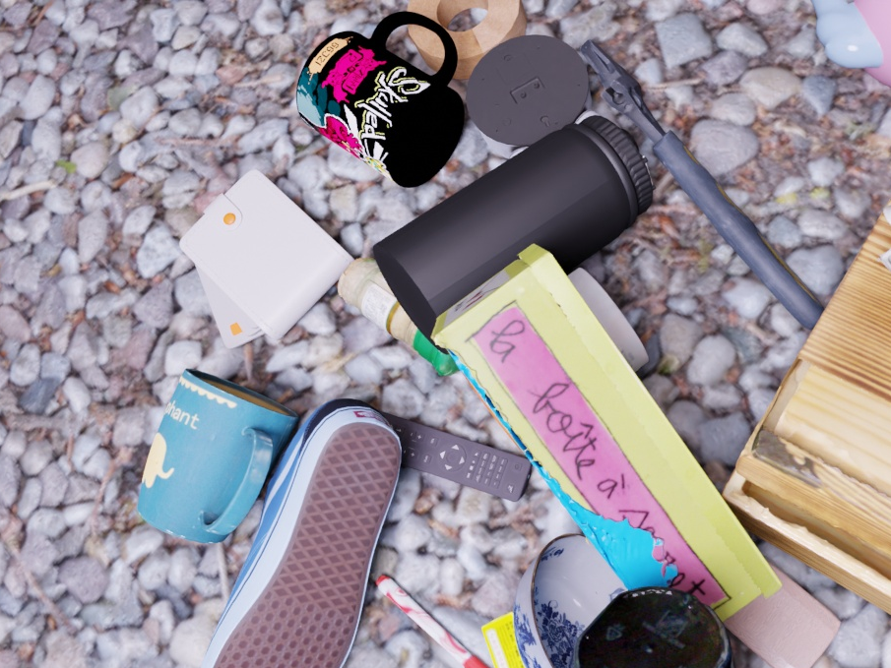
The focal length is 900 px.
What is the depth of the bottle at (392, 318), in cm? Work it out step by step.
Edges: (351, 262), (441, 376)
Physical size across the line of sight ≈ 10.6 cm
Size in the image = √((441 − 351)² + (376 − 262)²) = 145 px
Depth = focal length × physical size ÷ size in the image = 900 × 10.6 ÷ 145 = 65.8 cm
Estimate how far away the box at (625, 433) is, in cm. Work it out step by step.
Edges: (484, 283), (739, 611)
Physical size across the line of sight ≈ 23.7 cm
Size in the image = √((739 − 484)² + (611 − 283)²) = 415 px
Depth = focal length × physical size ÷ size in the image = 900 × 23.7 ÷ 415 = 51.4 cm
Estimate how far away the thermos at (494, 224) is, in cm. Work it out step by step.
Edges: (398, 302), (639, 151)
Physical size across the line of sight ≈ 19.4 cm
Size in the image = √((639 − 398)² + (302 − 151)²) = 284 px
Depth = focal length × physical size ÷ size in the image = 900 × 19.4 ÷ 284 = 61.5 cm
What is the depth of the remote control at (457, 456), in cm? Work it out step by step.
Edges: (387, 420), (531, 467)
Physical size across the line of sight ≈ 10.7 cm
Size in the image = √((531 − 387)² + (467 − 420)²) = 151 px
Depth = focal length × physical size ÷ size in the image = 900 × 10.7 ÷ 151 = 63.8 cm
